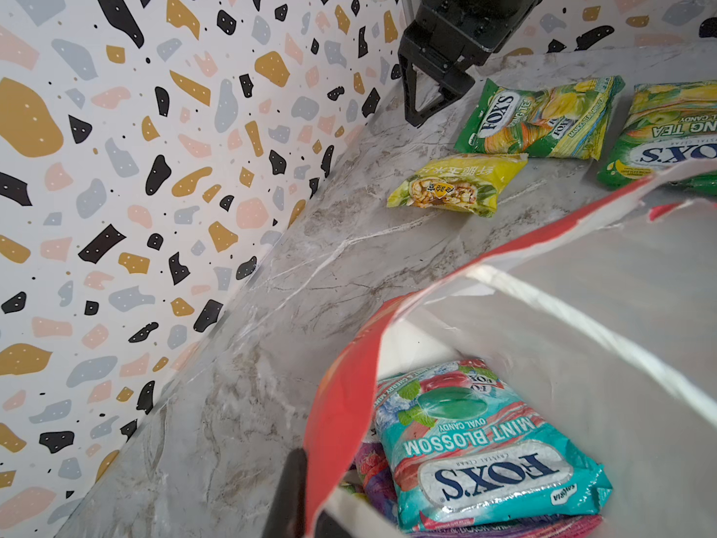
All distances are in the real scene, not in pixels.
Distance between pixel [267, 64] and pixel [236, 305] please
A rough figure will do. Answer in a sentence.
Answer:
The real-world distance between pixel [267, 64] and pixel [236, 305] is approximately 0.36 m.
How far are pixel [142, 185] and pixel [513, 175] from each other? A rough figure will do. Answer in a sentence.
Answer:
The Euclidean distance from pixel [142, 185] to pixel [513, 175] measures 0.47 m.
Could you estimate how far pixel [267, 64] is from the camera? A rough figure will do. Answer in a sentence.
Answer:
The distance between the lens and pixel [267, 64] is 0.49 m.
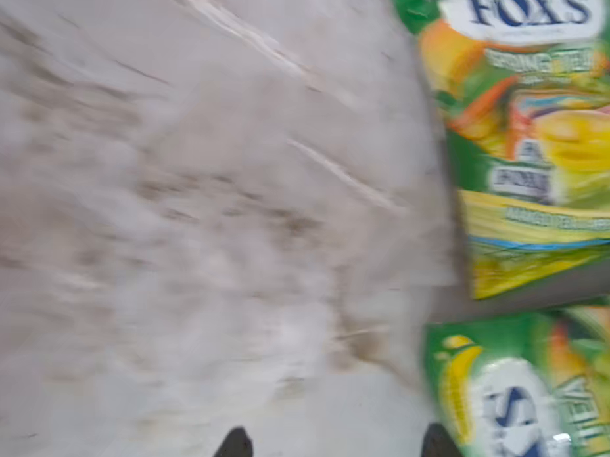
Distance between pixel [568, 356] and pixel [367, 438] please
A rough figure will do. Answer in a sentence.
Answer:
The real-world distance between pixel [568, 356] and pixel [367, 438] is approximately 0.09 m.
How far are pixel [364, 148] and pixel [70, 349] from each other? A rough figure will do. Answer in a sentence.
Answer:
The Euclidean distance from pixel [364, 148] to pixel [70, 349] measures 0.16 m.
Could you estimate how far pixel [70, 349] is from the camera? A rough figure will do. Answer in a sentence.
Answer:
The distance between the lens and pixel [70, 349] is 0.20 m.
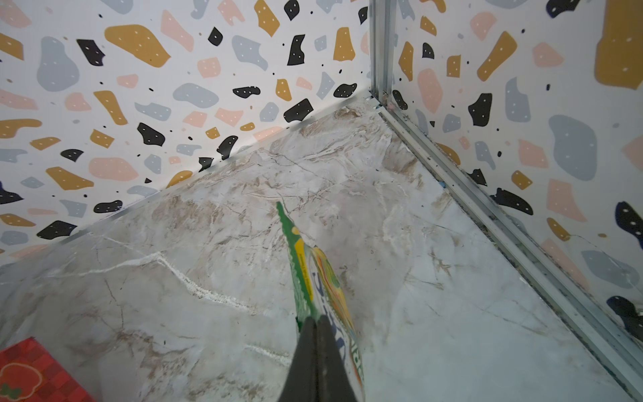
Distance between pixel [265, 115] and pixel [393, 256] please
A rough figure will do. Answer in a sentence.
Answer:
The real-world distance between pixel [265, 115] and pixel [393, 256] is approximately 0.32 m.
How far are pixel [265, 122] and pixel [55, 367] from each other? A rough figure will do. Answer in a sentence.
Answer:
The Euclidean distance from pixel [265, 122] to pixel [55, 367] measures 0.40 m.
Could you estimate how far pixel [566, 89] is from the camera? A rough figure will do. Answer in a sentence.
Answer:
The distance between the lens and pixel [566, 89] is 0.20 m.
